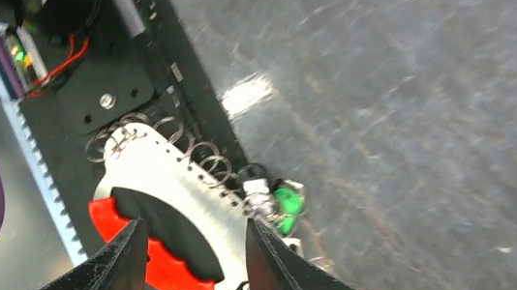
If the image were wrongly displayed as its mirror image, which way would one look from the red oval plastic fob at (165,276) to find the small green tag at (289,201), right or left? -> left
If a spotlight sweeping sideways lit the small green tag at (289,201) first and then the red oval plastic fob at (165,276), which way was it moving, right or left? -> left
